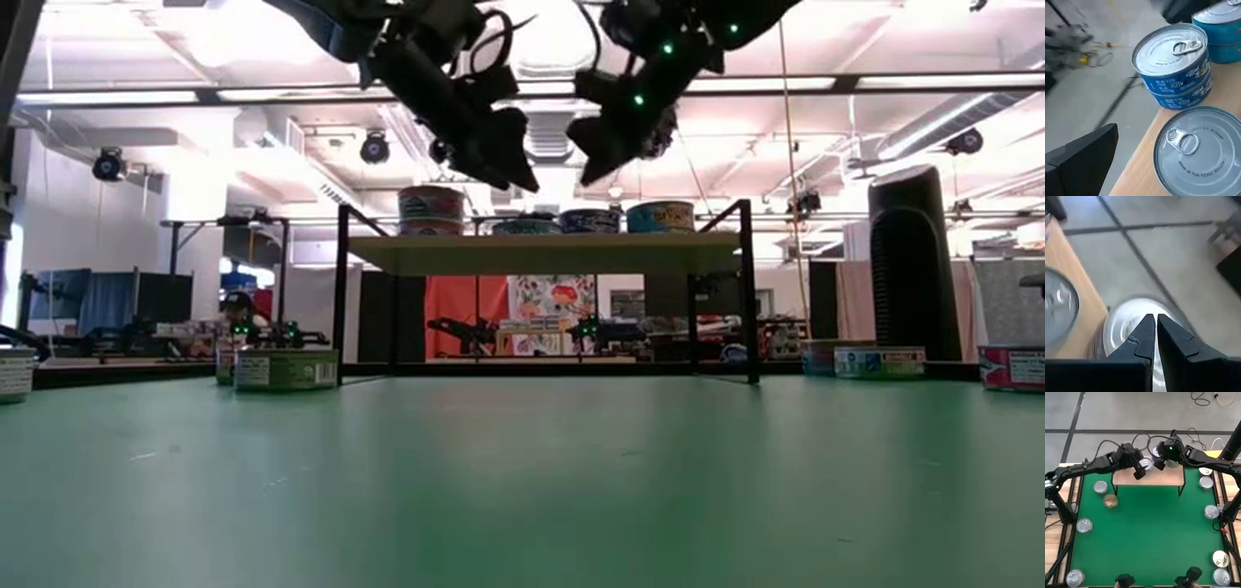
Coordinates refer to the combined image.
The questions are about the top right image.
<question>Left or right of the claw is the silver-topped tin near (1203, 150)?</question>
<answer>right</answer>
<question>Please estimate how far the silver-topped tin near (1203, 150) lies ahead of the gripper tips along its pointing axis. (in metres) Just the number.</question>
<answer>0.028</answer>
